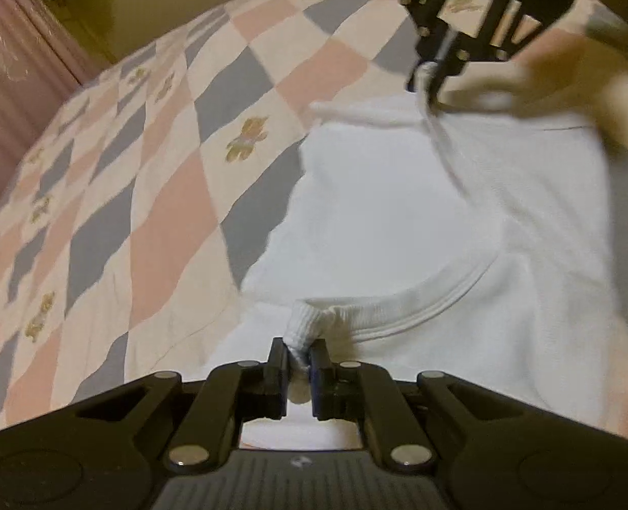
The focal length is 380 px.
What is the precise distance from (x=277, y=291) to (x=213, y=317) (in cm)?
6.1

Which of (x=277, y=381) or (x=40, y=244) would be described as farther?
(x=40, y=244)

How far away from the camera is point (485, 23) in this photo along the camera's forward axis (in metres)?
0.196

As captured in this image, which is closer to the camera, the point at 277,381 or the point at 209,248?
the point at 277,381

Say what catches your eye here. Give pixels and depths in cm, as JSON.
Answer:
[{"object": "checked quilt", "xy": [115, 195], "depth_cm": 49.1}]

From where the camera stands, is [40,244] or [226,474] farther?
[40,244]

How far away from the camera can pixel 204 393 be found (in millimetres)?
81

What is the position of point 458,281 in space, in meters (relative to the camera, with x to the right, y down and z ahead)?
(0.083, 0.015, 0.205)

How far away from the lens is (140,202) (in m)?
0.440

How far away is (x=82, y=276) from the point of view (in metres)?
0.408

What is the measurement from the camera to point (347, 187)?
299 millimetres

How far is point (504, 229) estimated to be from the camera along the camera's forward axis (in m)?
0.209

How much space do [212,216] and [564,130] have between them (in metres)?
0.334

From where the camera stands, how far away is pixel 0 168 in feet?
4.246

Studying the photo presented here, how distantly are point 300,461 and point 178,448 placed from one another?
22mm

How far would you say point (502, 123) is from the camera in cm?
27.2

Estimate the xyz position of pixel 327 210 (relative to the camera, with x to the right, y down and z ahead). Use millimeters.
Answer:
(11, -36, 299)

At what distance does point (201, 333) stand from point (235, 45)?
519mm
